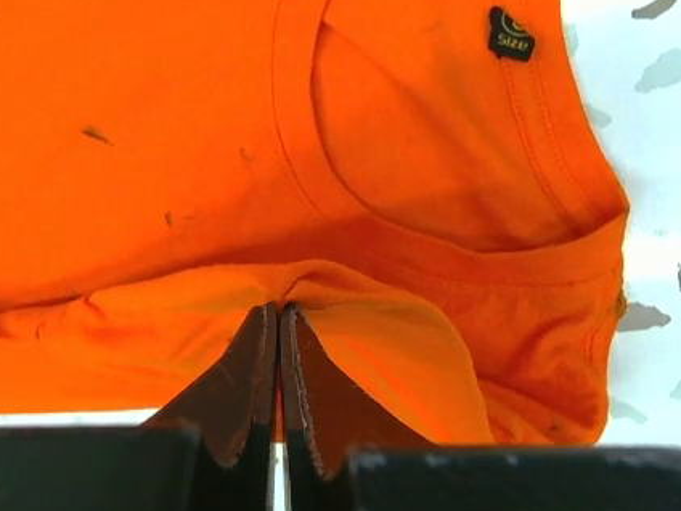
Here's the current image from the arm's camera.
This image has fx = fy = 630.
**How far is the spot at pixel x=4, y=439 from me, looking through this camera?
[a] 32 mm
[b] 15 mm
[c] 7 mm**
[a]

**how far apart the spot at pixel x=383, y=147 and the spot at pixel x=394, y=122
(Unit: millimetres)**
10 mm

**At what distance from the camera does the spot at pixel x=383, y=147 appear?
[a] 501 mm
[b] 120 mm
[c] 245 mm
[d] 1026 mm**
[c]

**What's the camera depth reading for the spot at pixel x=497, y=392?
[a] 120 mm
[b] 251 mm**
[b]

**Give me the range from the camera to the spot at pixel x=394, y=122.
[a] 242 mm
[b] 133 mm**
[a]

